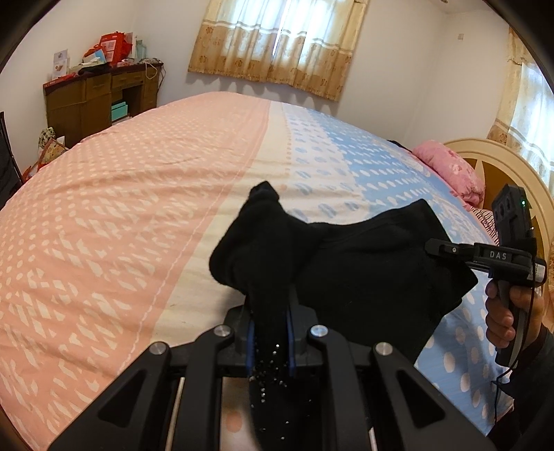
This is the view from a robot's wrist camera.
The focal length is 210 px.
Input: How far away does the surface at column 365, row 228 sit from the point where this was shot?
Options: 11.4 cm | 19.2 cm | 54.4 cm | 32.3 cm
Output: 19.2 cm
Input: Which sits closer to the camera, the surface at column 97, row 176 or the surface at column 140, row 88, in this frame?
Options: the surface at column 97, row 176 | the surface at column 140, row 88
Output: the surface at column 97, row 176
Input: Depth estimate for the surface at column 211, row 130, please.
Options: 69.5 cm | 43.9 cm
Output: 43.9 cm
